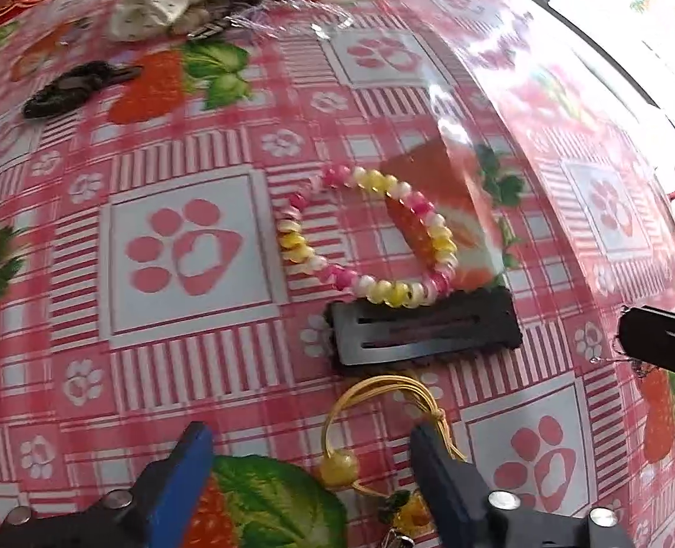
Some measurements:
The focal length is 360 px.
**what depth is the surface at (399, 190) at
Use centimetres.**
15.5 centimetres

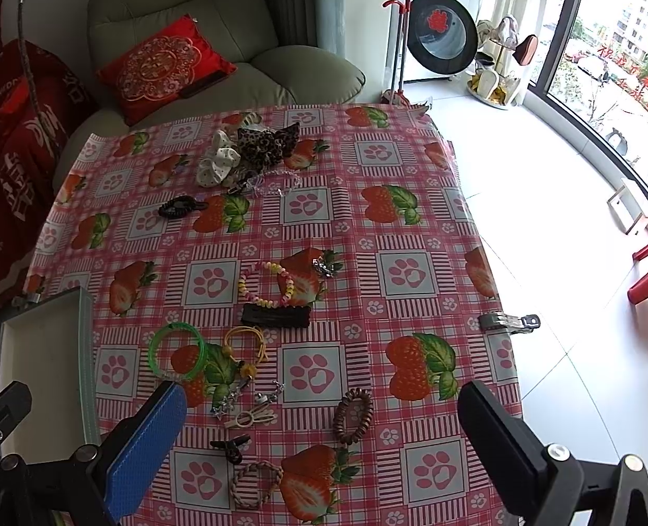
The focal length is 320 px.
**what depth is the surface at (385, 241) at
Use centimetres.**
43.5 centimetres

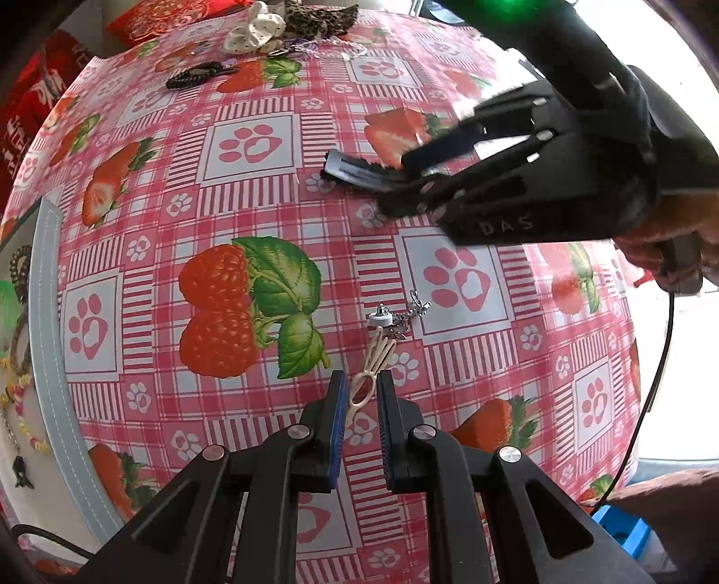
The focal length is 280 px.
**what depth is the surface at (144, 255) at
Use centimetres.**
13.6 centimetres

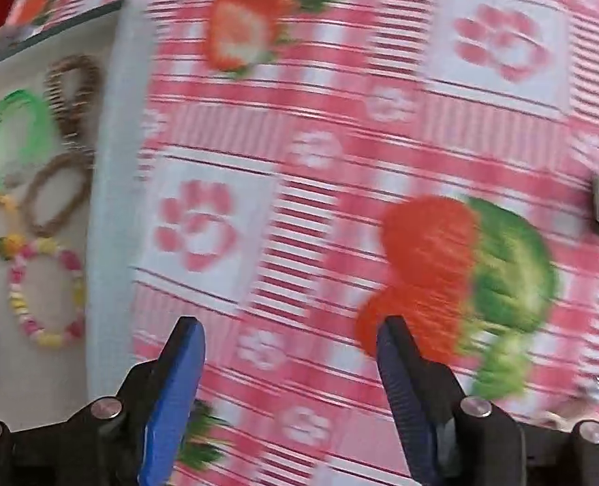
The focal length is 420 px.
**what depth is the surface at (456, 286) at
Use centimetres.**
16.7 centimetres

